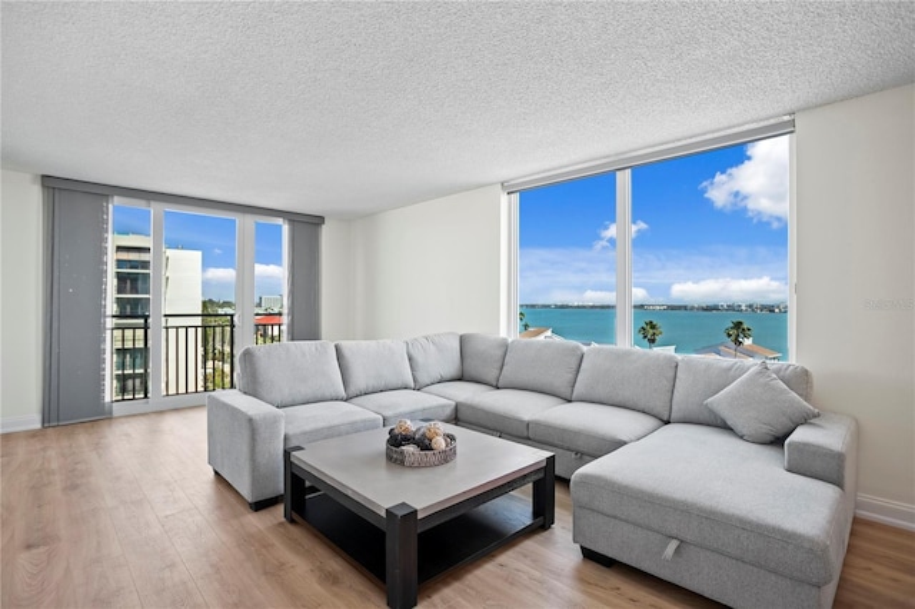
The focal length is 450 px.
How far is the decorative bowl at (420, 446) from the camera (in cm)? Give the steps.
Edges: (385, 443), (456, 447)
Physical span: about 35.7 cm
Span in the image = sqrt((456 - 385)^2 + (447 - 443)^2) = 71 px
Distance = focal length * physical span / span in the image = 450 * 35.7 / 71 = 226.3 cm
